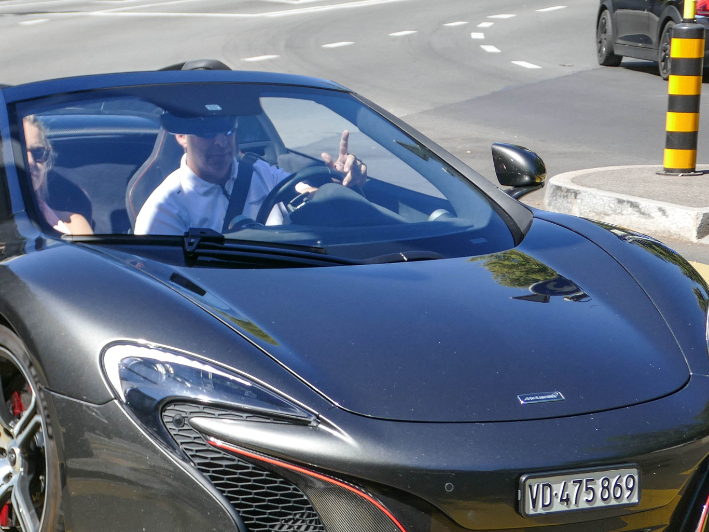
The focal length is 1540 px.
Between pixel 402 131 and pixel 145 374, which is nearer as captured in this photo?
pixel 145 374

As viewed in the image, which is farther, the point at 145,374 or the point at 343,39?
the point at 343,39

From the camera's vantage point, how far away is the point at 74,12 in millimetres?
27807

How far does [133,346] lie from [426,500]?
743mm

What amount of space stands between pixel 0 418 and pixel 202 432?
29.2 inches

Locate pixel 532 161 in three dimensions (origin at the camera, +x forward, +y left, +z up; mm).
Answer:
(5013, -570, 337)

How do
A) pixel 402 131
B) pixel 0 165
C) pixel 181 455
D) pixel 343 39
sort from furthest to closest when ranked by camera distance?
pixel 343 39, pixel 402 131, pixel 0 165, pixel 181 455

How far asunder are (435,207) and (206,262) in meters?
0.93

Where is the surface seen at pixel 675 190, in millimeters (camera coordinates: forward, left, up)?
(9910, -2016, 474)

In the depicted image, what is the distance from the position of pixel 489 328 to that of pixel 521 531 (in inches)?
21.9

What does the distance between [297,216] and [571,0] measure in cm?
3052

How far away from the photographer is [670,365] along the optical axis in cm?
375

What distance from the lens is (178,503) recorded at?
3.31m

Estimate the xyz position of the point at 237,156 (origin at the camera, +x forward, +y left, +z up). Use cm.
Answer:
(452, 34, 32)

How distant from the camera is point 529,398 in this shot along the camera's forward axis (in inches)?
136

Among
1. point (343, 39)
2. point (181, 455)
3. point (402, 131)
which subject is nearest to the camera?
point (181, 455)

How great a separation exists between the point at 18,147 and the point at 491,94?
518 inches

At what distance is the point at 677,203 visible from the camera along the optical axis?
31.0 feet

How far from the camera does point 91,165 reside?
4.37 meters

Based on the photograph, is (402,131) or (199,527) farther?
(402,131)

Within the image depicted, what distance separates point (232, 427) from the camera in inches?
129

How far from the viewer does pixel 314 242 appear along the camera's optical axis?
4215 millimetres

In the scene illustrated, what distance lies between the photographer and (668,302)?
4.06m
